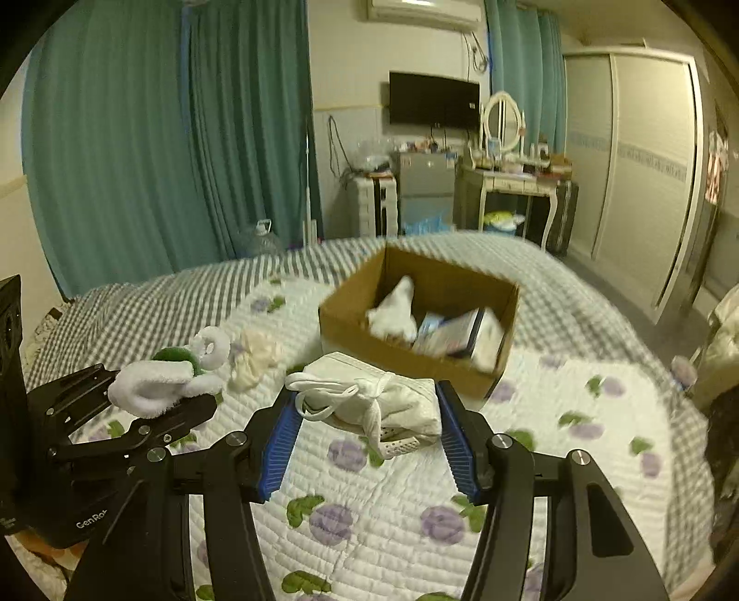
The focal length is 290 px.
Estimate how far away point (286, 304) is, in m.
0.48
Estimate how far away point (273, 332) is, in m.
0.43
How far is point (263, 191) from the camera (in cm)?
193.3
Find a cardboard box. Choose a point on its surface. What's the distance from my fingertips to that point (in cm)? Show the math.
Where the fingertips would meet: pixel (371, 388), depth ≈ 12.9 cm
Cardboard box: pixel (447, 289), depth ≈ 42.1 cm
Ahead = object depth − fingertip depth = 42.1 − 12.9 = 29.2 cm
Right of the fingertips ≈ 11.9 cm
Down from the fingertips ≈ -6.8 cm
Distance = √(ahead² + right² + down²) = √(29.2² + 11.9² + (-6.8)²) = 32.3 cm
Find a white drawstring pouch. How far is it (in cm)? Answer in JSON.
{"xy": [342, 391], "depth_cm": 10.4}
